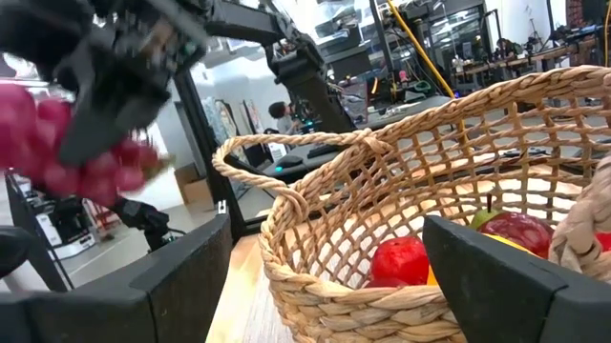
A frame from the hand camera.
Compared with point (428, 171), point (242, 312) is farther from the lens by 12.6 cm.
The Euclidean distance from point (242, 312) to point (428, 171) measures 34.0 cm.
In camera coordinates, point (325, 186) has a depth of 31.8 cm.
